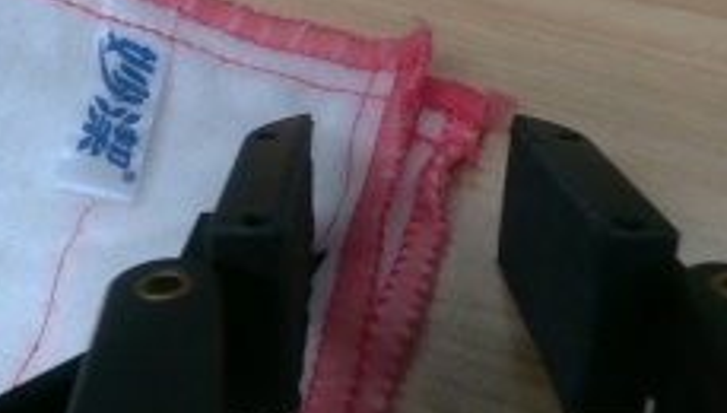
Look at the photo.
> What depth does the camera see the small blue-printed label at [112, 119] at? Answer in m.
0.100 metres.
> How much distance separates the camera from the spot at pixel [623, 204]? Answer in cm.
7.5 centimetres.
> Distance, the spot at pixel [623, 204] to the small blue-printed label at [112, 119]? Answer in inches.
2.8 inches.
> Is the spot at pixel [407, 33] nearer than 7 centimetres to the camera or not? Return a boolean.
False
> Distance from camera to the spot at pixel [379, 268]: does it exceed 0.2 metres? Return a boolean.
False
